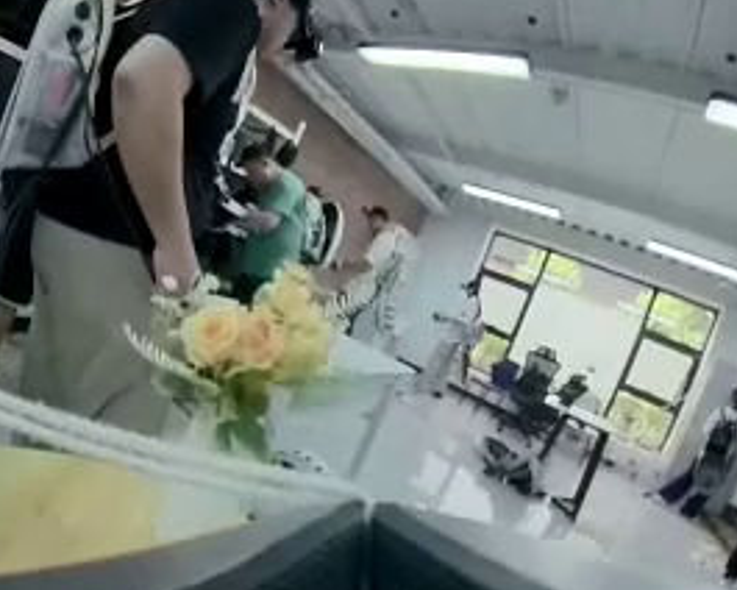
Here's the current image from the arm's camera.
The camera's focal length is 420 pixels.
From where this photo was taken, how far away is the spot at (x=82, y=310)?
777 millimetres
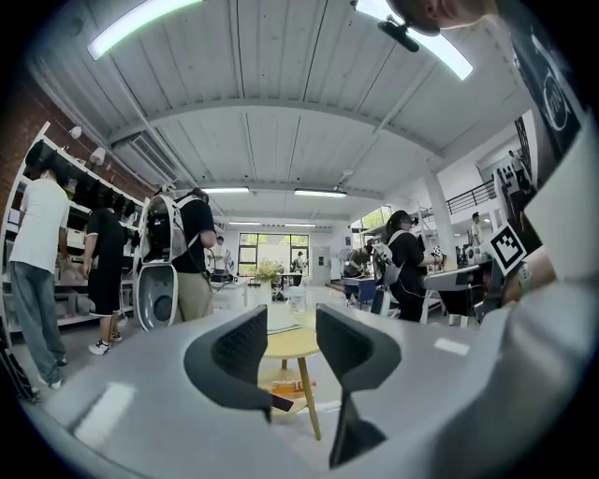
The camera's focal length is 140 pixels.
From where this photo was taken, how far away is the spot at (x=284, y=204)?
4539 millimetres
